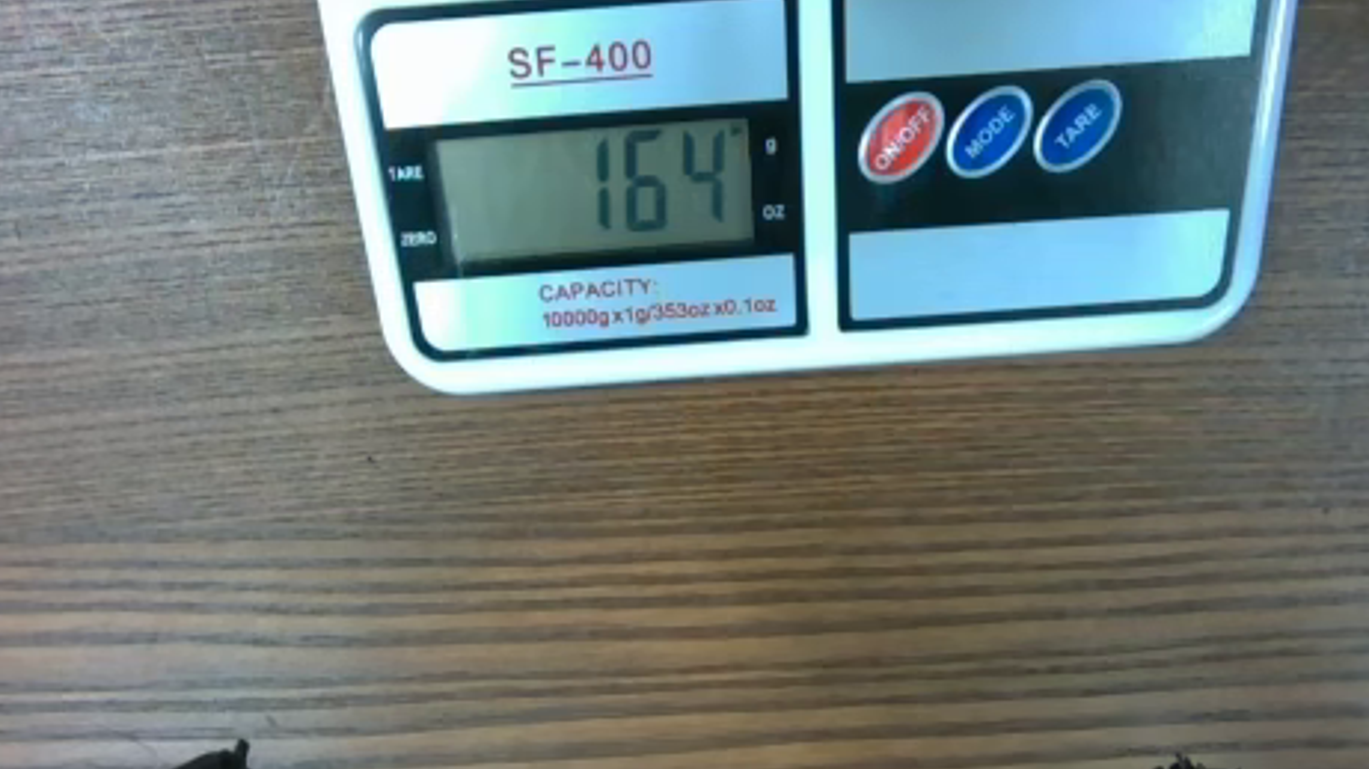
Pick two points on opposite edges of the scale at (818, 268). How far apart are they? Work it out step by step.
Actual span ≈ 15.2 cm
Opposite edges: (348, 166), (1275, 166)
Span in pixels = 1275 - 348 = 927 px
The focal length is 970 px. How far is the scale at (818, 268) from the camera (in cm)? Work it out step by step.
Distance from the camera = focal length * actual span / span in pixels = 970 * 15.2 / 927 = 15.9 cm
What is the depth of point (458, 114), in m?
0.152
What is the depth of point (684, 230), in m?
0.160
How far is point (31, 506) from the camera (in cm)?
19.0
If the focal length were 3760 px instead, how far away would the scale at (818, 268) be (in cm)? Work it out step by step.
Distance from the camera = focal length * actual span / span in pixels = 3760 * 15.2 / 927 = 61.7 cm
